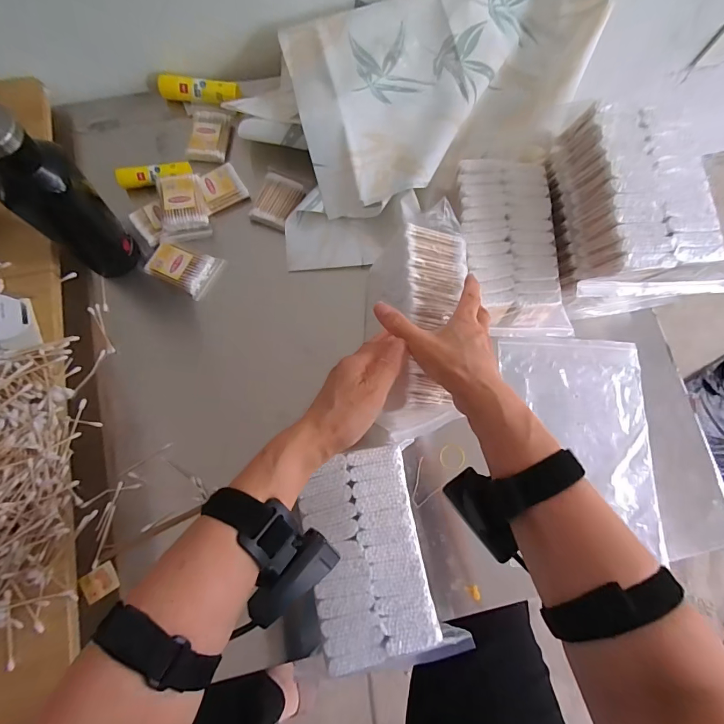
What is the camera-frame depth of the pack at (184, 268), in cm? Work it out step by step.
Edges: (155, 248), (214, 282)
Actual size across the view ≈ 9.0 cm
Size in the image = √((214 - 155)² + (282 - 248)²) = 68 px
Focal length ≈ 400 px
Distance from the camera = focal length × actual size / size in the image = 400 × 9.0 / 68 = 52.9 cm
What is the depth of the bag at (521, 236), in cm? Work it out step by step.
Edges: (497, 159), (527, 335)
Actual size across the view ≈ 23.4 cm
Size in the image = √((527 - 497)² + (335 - 159)²) = 179 px
Distance from the camera = focal length × actual size / size in the image = 400 × 23.4 / 179 = 52.3 cm
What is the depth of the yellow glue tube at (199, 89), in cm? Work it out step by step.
Edges: (156, 85), (241, 96)
Actual size across the view ≈ 12.5 cm
Size in the image = √((241 - 156)² + (96 - 85)²) = 86 px
Distance from the camera = focal length × actual size / size in the image = 400 × 12.5 / 86 = 58.1 cm
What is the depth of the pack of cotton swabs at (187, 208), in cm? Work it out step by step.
Edges: (177, 176), (187, 240)
Actual size across the view ≈ 8.7 cm
Size in the image = √((187 - 177)² + (240 - 176)²) = 65 px
Distance from the camera = focal length × actual size / size in the image = 400 × 8.7 / 65 = 53.5 cm
